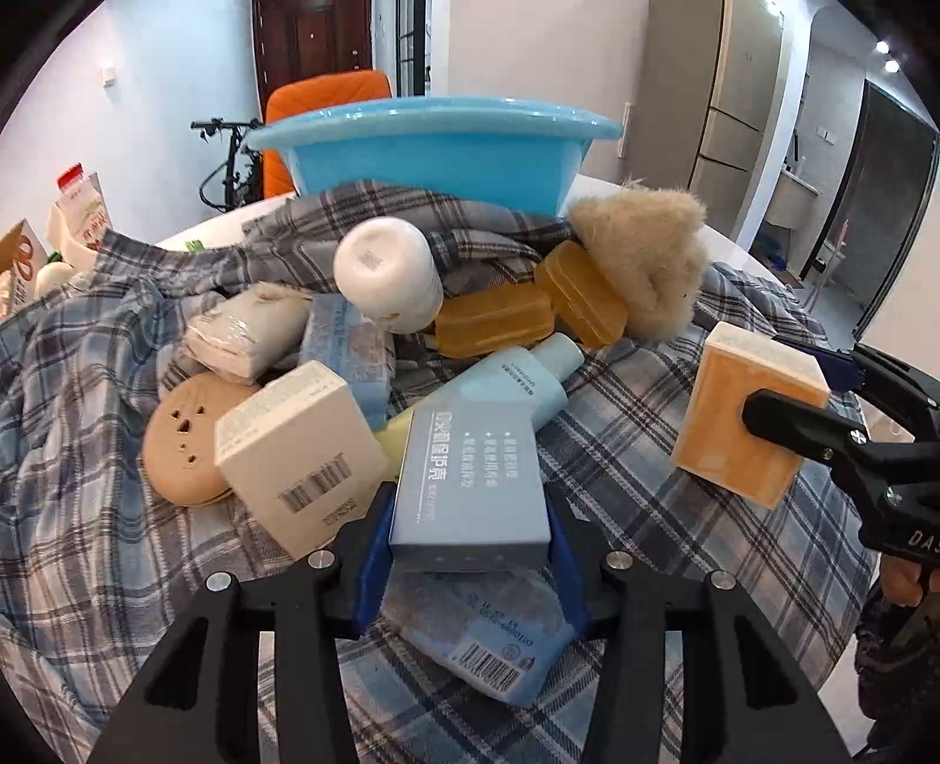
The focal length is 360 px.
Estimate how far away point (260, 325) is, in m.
0.165
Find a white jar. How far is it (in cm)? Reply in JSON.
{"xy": [383, 266], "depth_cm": 12.4}
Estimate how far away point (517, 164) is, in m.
0.177
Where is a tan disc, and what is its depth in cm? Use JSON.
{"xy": [177, 452], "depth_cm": 13.5}
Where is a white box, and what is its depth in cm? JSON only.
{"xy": [298, 452], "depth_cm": 10.5}
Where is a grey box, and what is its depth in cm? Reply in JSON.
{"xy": [471, 499], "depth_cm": 10.7}
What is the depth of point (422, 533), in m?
0.098
